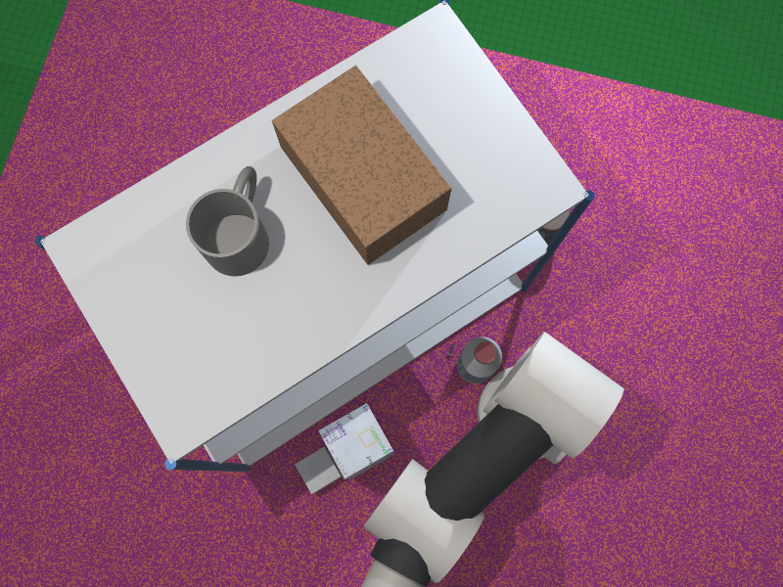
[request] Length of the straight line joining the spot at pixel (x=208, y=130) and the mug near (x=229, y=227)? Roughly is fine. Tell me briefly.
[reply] I'd say 553 mm.
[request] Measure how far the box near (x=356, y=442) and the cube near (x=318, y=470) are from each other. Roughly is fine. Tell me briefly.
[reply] roughly 169 mm
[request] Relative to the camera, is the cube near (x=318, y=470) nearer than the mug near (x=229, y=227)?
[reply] no
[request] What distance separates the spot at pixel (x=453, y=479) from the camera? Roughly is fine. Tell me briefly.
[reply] Estimated at 1024 mm.
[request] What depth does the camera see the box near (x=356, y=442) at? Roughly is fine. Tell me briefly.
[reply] Somewhere near 1058 mm.
